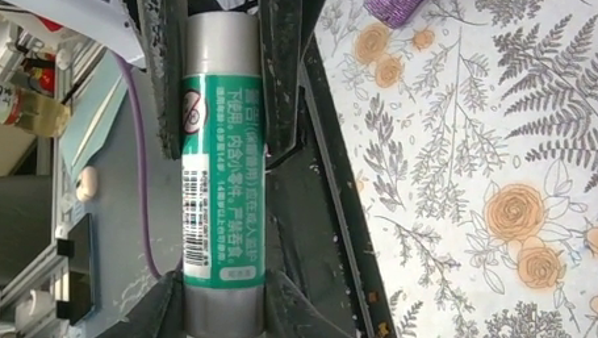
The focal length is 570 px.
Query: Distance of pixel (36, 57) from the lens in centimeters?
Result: 127.7cm.
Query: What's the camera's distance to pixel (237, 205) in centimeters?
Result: 12.5cm.
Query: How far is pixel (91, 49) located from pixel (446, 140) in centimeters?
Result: 79.5cm.
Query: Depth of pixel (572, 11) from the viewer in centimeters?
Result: 41.9cm.
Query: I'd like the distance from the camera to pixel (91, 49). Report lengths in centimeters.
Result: 104.1cm.
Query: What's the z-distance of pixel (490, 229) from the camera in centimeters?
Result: 41.1cm.
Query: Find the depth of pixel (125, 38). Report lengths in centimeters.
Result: 49.2cm.
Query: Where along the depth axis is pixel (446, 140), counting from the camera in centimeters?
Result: 45.7cm.
